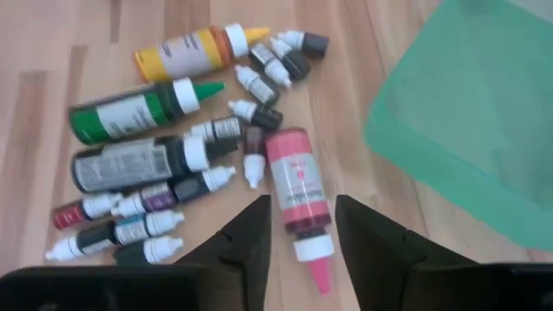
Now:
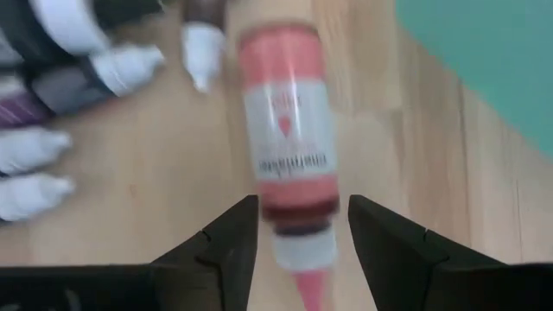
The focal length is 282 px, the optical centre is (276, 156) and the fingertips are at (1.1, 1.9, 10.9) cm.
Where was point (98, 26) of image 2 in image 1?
[207, 158]
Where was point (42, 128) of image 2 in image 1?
[171, 210]
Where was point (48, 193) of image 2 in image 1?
[170, 247]
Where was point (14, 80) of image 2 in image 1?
[166, 185]
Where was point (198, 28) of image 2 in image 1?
[252, 156]
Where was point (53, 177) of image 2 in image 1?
[172, 238]
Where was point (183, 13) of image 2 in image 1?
[244, 149]
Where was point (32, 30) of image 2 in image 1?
[180, 162]
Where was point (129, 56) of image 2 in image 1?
[219, 171]
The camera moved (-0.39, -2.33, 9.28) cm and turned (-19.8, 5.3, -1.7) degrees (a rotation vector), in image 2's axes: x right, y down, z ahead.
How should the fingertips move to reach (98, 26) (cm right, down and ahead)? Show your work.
Match in image 1: (207, 158)
Lens distortion: small
Without the rotation = (207, 158) rotated by (19.8, -5.3, 1.7) degrees = (175, 52)
Disparity in x = 175 − 98 = 77 px
Pixels from centre = 175 − 276 = -101 px
Depth = (focal length × move right − pixels from centre × move ahead) / disparity = (282 × (-0.39) − (-101) × 9.28) / 77 = (-109.98 − (-937.28)) / 77 = 827.3 / 77 = 10.7 cm
Right of the camera ≈ -6.9 cm
Down from the camera ≈ -5.0 cm
Offset = (right, down, depth) − fingertips = (-6.9, -5.0, 10.7) − (1.1, 1.9, 10.9) = (-8.0, -6.9, -0.2) cm
If I closed now, would that point be between the fingertips? no
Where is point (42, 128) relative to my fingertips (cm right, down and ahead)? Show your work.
Match in image 1: (171, 210)
Lens distortion: small
Without the rotation = (171, 210) rotated by (19.8, -5.3, 1.7) degrees = (140, 108)
Disparity in x = 140 − 42 = 98 px
Pixels from centre = 140 − 276 = -136 px
Depth = (focal length × move right − pixels from centre × move ahead) / disparity = (282 × (-0.39) − (-136) × 9.28) / 98 = (-109.98 − (-1262.08)) / 98 = 1152.1 / 98 = 11.8 cm
Right of the camera ≈ -10.0 cm
Down from the camera ≈ -1.2 cm
Offset = (right, down, depth) − fingertips = (-10.0, -1.2, 11.8) − (1.1, 1.9, 10.9) = (-11.1, -3.1, 0.9) cm
If I closed now, would that point be between the fingertips? no
